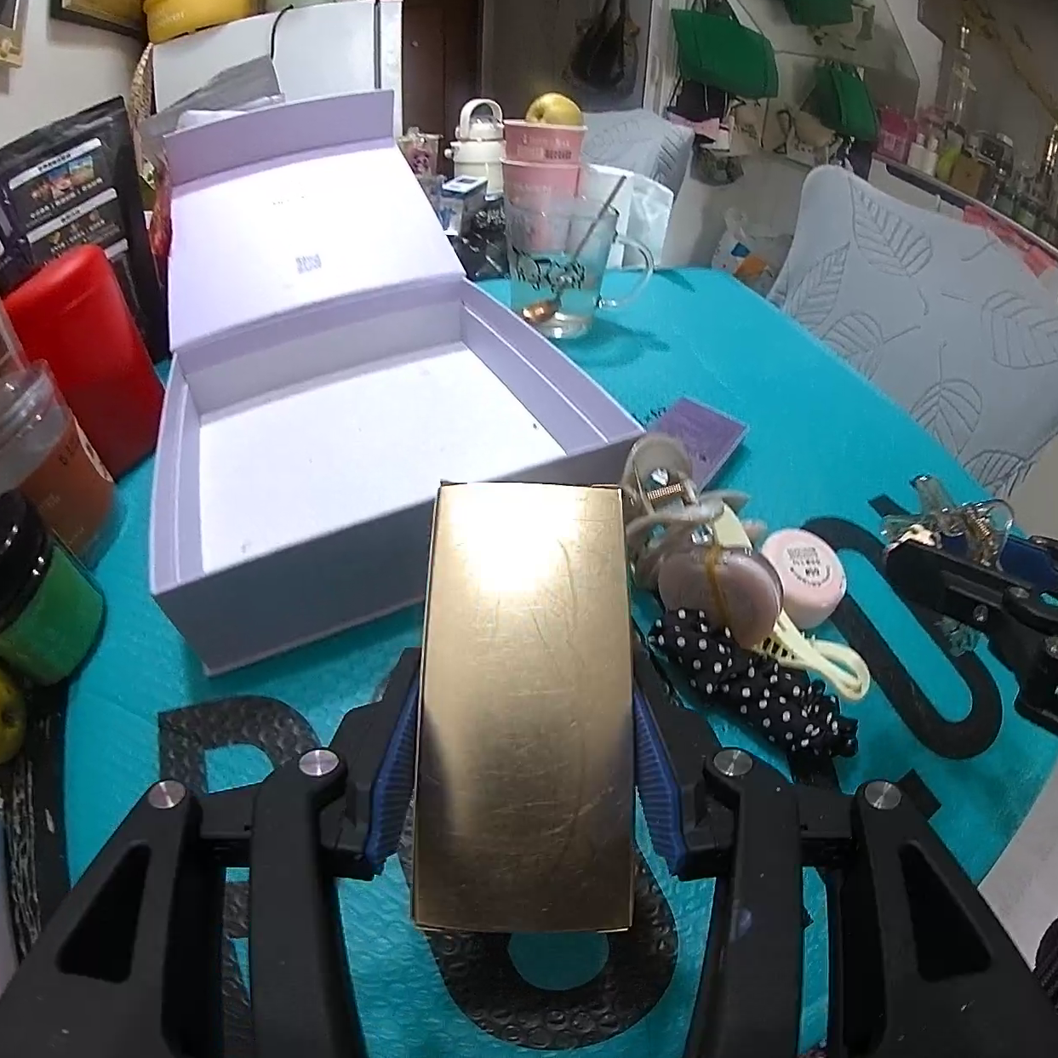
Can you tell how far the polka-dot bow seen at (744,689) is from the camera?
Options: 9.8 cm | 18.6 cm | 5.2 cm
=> 18.6 cm
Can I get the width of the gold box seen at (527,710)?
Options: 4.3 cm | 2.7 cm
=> 4.3 cm
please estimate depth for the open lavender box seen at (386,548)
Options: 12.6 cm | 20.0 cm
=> 20.0 cm
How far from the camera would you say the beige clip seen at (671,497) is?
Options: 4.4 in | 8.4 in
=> 8.4 in
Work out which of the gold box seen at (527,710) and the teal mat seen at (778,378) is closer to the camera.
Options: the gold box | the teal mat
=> the gold box
